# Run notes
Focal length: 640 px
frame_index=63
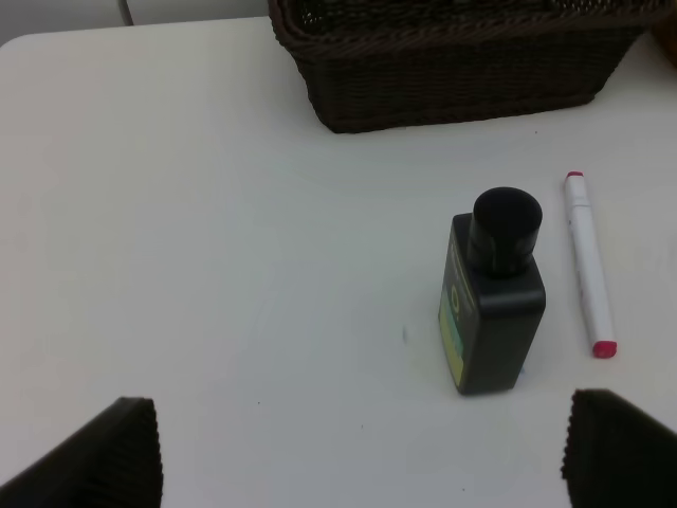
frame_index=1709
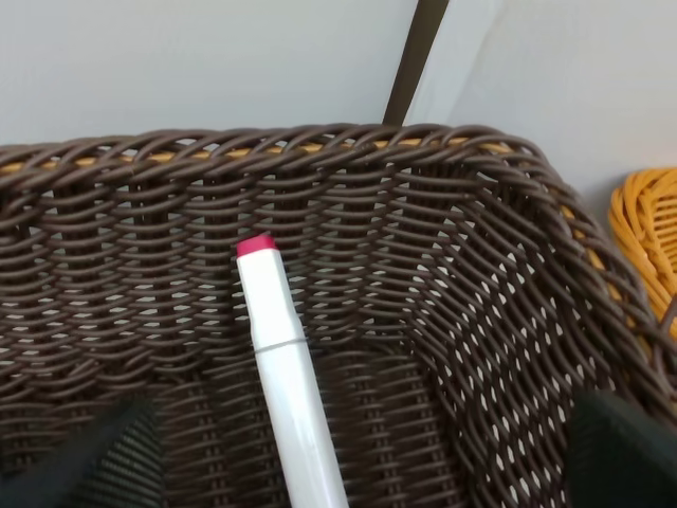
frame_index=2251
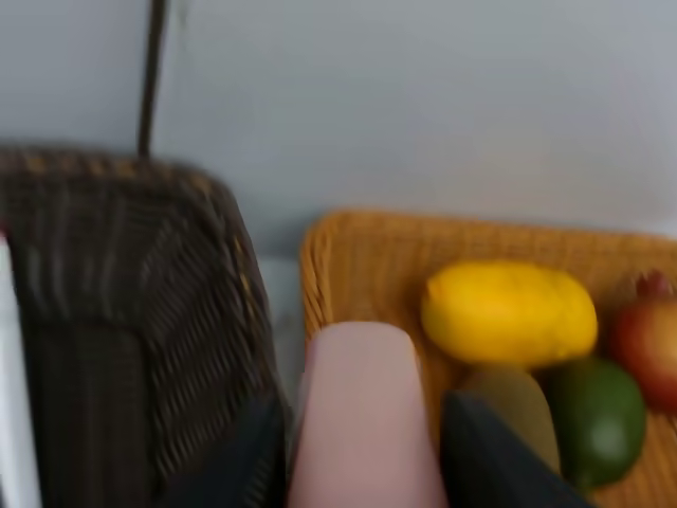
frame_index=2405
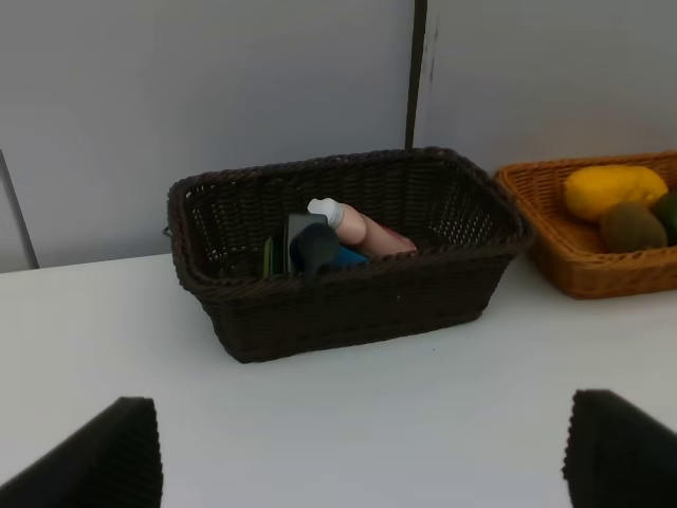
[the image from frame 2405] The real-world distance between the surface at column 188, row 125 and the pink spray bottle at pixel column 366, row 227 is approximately 21.6 centimetres.
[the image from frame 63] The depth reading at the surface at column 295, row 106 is 57.8 centimetres.
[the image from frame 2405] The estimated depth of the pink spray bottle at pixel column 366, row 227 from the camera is 60.4 centimetres.
